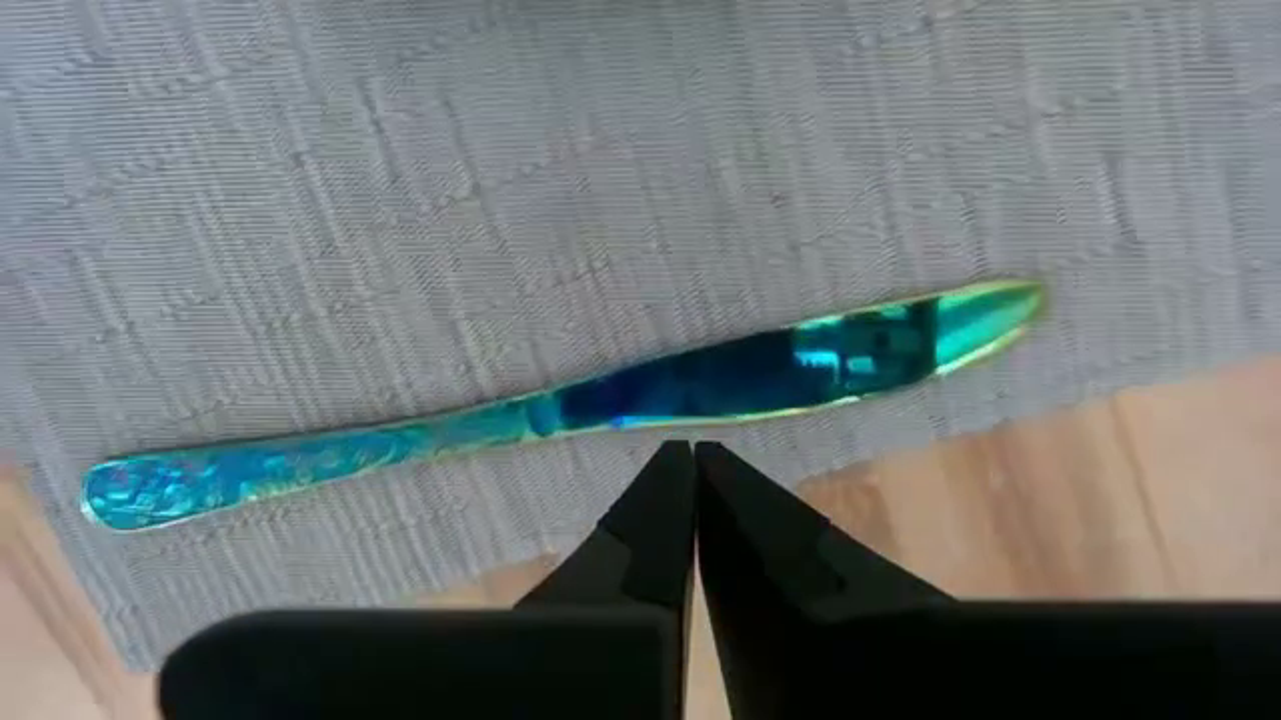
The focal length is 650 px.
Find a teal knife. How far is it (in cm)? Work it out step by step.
Location: (581, 413)
Opposite edges: (83, 509), (1035, 319)
Size in the image = √((1035 − 83)² + (509 − 319)²) = 971 px
Physical size ≈ 23.5 cm
Depth = focal length × physical size / size in the image = 650 × 23.5 / 971 = 15.7 cm
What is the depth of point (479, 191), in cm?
14.2
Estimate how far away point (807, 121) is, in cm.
13.4
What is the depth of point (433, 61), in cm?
13.7
